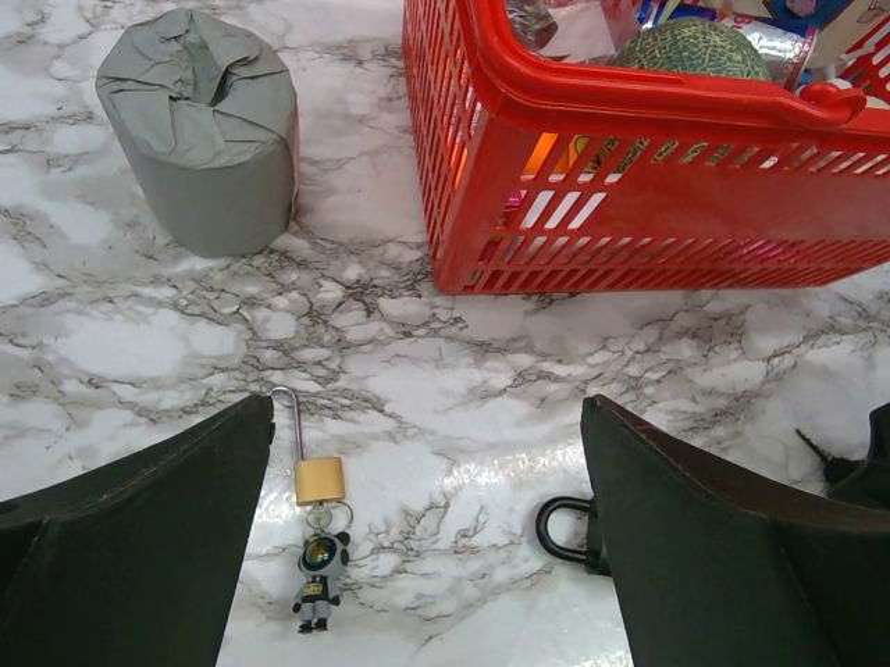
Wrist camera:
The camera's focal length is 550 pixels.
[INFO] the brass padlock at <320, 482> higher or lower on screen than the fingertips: Lower.
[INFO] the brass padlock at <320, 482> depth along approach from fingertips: 6.7 cm.
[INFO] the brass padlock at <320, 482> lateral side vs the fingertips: Left.
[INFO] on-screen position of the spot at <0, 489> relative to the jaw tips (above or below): Below.
